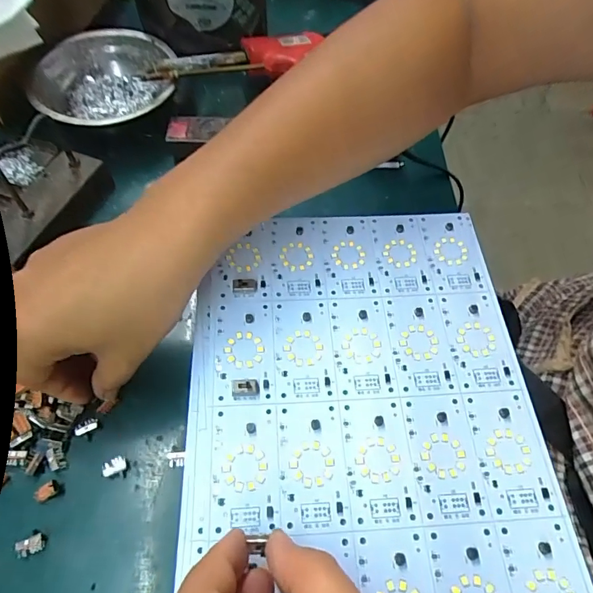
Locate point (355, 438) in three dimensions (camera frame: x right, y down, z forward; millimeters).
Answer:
(29, 70, 225)

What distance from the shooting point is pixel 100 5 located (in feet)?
1.617

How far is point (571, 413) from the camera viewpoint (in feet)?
0.832

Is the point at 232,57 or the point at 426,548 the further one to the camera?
the point at 232,57

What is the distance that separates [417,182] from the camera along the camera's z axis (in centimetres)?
39.8

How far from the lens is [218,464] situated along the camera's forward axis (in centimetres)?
21.6

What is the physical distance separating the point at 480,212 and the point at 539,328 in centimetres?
115.5

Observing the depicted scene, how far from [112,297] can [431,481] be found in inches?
6.94

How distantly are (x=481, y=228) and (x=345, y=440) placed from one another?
1366 millimetres

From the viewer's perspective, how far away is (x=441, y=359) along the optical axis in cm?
24.6

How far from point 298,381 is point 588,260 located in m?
1.535

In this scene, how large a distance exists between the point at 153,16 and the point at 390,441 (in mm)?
438

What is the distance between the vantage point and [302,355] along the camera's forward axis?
0.246 meters

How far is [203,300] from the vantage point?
0.265 m

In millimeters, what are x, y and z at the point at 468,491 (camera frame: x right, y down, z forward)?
(81, 91, 213)

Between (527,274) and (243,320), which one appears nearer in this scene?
(243,320)

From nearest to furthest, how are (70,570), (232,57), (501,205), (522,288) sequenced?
1. (70,570)
2. (232,57)
3. (522,288)
4. (501,205)

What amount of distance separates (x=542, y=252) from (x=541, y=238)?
1.96 inches

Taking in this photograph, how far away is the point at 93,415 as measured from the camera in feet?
0.925

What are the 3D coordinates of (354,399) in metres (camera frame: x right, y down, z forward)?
(0.030, 0.053, 0.234)

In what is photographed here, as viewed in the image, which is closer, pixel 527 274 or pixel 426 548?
pixel 426 548

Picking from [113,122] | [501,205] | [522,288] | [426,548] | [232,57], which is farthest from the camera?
[501,205]

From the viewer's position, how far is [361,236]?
287 mm
